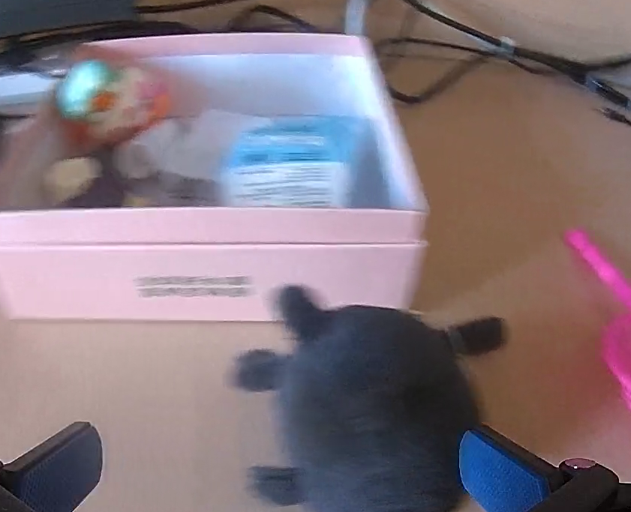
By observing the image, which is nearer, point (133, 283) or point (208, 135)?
point (133, 283)

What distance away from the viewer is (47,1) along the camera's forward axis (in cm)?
31.1

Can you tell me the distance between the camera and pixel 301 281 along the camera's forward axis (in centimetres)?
25.1

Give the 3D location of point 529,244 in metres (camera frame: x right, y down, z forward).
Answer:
(0.131, -0.009, 0.328)

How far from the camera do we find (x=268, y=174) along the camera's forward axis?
0.280 m

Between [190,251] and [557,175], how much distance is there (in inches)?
11.13

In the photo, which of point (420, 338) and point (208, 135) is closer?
point (420, 338)

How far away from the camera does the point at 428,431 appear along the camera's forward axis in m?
0.165

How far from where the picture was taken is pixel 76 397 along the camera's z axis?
0.230m

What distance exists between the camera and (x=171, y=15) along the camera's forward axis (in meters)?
0.449

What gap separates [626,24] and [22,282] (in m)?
0.580

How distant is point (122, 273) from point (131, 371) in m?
0.045

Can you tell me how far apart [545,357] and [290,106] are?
24.3 centimetres

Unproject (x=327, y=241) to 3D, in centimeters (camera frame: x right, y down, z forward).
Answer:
(0.5, -0.6, 23.7)

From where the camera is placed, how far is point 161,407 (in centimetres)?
23.1

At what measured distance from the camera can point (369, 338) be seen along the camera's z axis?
184mm

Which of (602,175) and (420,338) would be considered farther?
(602,175)
